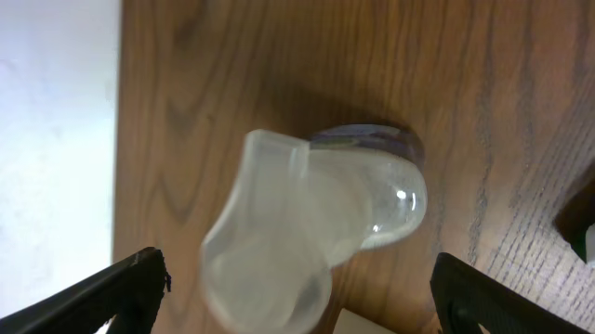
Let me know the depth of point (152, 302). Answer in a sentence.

Relative to the camera, point (152, 302) sits at a depth of 9 centimetres.

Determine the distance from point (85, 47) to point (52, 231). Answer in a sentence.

The estimated distance from point (52, 231) to point (85, 47) is 17 centimetres.

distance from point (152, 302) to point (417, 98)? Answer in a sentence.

distance from point (152, 302) to point (417, 98) is roughly 19 centimetres

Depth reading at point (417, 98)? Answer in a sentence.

The photo places point (417, 98) at a depth of 20 centimetres.

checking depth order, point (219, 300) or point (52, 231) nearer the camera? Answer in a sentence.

Looking at point (219, 300) and point (52, 231), what sits nearer the lens is point (219, 300).

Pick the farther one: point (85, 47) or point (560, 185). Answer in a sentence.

Checking point (85, 47) against point (560, 185), the farther from the camera turns out to be point (85, 47).

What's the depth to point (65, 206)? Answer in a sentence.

The estimated depth of point (65, 206) from the camera is 29 centimetres.

